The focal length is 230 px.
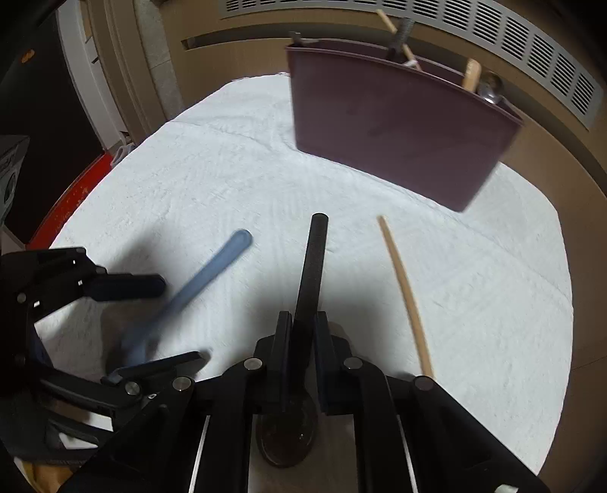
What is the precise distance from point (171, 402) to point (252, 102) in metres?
0.35

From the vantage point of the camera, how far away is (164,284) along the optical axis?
0.462 feet

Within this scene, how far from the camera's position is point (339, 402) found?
6.6 centimetres

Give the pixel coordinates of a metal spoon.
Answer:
(491, 90)

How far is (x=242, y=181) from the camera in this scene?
0.19 metres

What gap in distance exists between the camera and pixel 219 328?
13.1cm

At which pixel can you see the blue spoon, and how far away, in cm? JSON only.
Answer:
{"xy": [212, 270], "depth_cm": 14.6}

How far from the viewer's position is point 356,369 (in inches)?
3.02

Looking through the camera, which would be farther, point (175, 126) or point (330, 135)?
point (175, 126)

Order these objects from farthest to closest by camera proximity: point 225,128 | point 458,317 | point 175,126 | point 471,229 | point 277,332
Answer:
point 175,126 > point 225,128 > point 471,229 > point 458,317 > point 277,332

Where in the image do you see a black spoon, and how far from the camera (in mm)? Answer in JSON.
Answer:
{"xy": [315, 257], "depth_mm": 149}

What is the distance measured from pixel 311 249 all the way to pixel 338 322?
0.05 metres

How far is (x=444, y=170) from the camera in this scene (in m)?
0.15

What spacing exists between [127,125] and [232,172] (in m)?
0.56

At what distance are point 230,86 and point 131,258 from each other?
0.35 metres

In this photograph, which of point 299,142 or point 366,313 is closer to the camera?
point 366,313

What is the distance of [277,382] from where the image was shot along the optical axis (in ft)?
0.24

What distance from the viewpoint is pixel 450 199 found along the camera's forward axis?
16.7cm

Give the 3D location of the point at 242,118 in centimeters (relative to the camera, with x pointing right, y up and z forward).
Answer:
(-7.5, 17.5, 25.0)

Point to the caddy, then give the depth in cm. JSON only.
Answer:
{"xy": [391, 129], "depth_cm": 14.6}

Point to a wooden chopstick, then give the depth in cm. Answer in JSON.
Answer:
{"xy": [405, 295], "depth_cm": 13.8}

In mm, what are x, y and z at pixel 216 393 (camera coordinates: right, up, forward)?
(-28, -44, 63)
